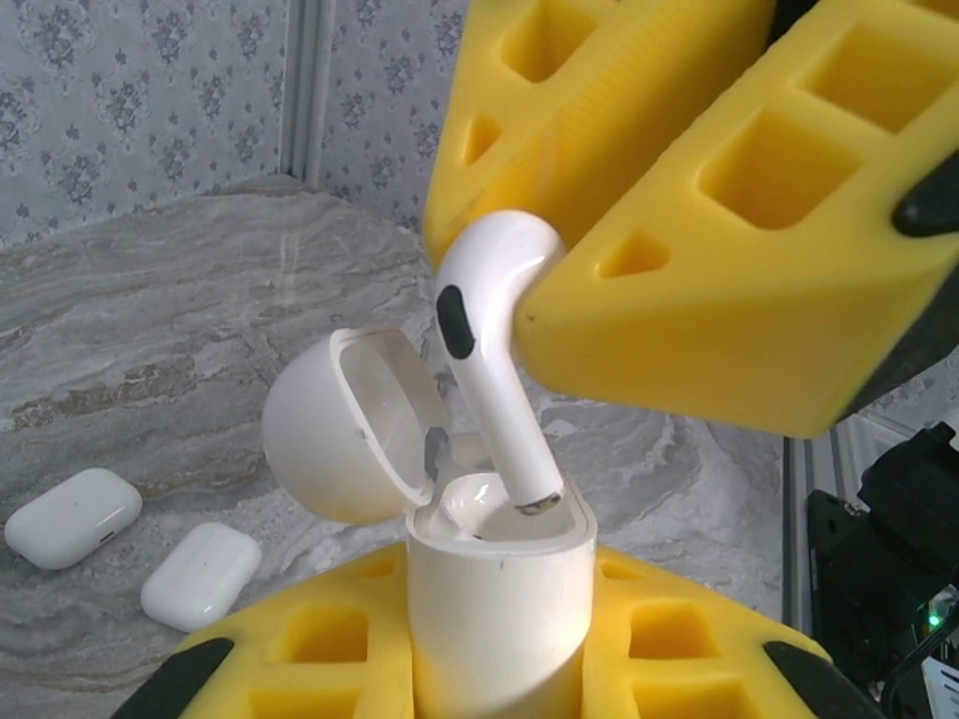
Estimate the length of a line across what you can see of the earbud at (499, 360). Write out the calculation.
Real span ≈ 2.9 cm
Opposite edges: (499, 211), (499, 474)
Span in the image = 474 − 211 = 263 px
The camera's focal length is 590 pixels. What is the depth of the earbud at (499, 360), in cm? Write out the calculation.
Distance from the camera = focal length × real span / span in the image = 590 × 2.9 / 263 = 6.5 cm
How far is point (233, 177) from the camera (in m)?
0.768
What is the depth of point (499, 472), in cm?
6.4
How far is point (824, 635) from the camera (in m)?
0.398
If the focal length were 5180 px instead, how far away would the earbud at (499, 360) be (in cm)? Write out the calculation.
Distance from the camera = focal length × real span / span in the image = 5180 × 2.9 / 263 = 57.1 cm
